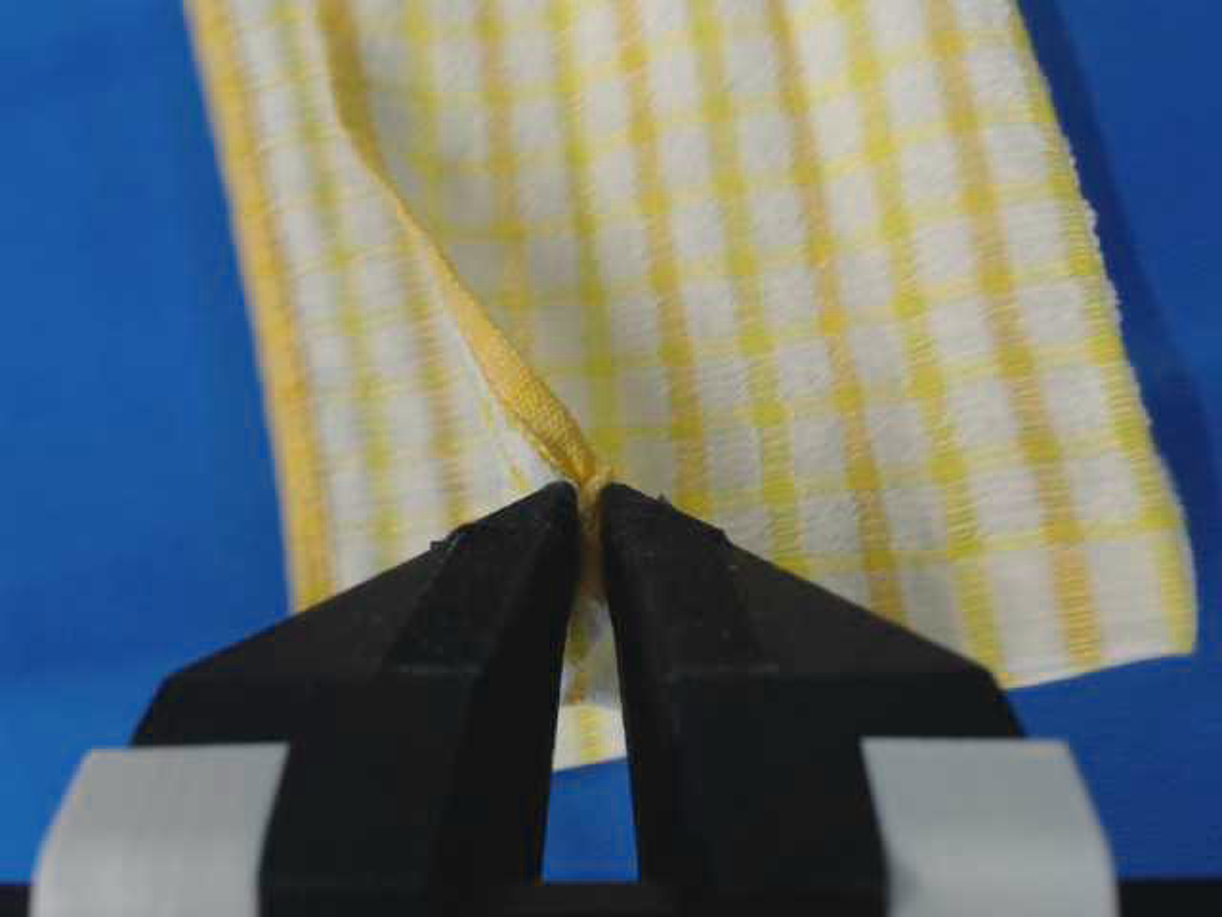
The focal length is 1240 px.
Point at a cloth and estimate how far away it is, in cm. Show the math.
Location: (783, 243)
Edge pixels: (260, 342), (1119, 342)
Size in the image = 1119 - 260 = 859 px
Actual size ≈ 14.6 cm
Distance from the camera = focal length · actual size / size in the image = 1240 · 14.6 / 859 = 21.1 cm
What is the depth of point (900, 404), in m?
0.199
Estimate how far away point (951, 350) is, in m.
0.198
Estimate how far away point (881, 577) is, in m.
0.192
